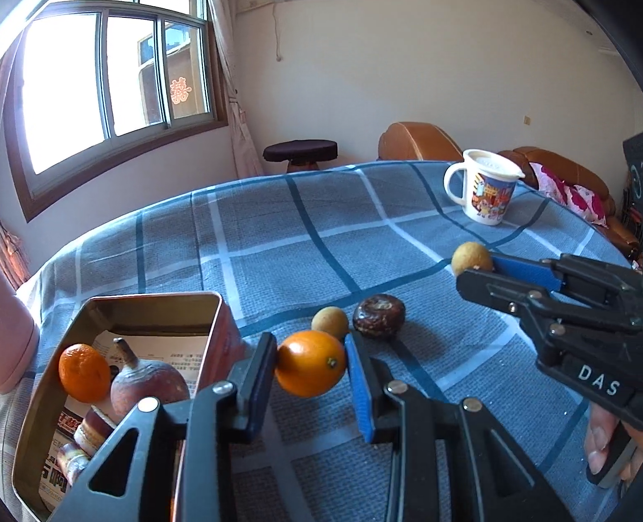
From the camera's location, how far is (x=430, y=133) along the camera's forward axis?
116.6cm

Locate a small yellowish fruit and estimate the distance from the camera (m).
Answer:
(330, 320), 0.172 m

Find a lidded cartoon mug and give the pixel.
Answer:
(486,190)

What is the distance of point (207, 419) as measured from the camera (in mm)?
57

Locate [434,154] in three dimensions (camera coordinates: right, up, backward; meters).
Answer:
(0.557, 0.533, -1.087)

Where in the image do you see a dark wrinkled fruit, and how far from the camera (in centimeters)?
[378, 315], 16.9 centimeters

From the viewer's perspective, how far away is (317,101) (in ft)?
6.57

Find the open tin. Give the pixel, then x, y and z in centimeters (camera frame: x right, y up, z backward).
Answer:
[218,323], at (-6.1, -3.7, -13.9)

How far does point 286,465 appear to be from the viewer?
0.10 m

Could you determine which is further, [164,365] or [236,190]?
[236,190]

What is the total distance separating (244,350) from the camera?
0.17 metres

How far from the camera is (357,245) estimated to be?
285 millimetres

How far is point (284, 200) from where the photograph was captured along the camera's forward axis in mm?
311

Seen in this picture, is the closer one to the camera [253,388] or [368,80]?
[253,388]

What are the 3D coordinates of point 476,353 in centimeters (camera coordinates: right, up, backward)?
(11.9, -6.8, -15.7)

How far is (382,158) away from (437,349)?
1.95m

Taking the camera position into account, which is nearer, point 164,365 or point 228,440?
point 228,440

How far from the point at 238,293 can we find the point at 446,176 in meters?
0.34

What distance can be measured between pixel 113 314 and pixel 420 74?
8.397 feet

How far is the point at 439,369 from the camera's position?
0.15 meters

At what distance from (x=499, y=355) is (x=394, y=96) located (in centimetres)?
238.4

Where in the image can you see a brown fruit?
(150, 385)
